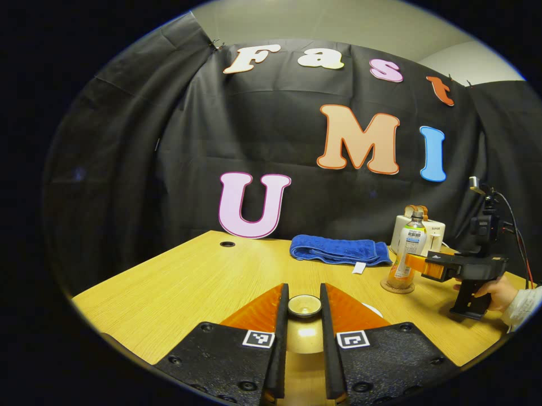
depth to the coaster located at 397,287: 28.2 cm
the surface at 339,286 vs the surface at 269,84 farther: the surface at 269,84
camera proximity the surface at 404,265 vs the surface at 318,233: the surface at 404,265
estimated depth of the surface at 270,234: 73.9 cm
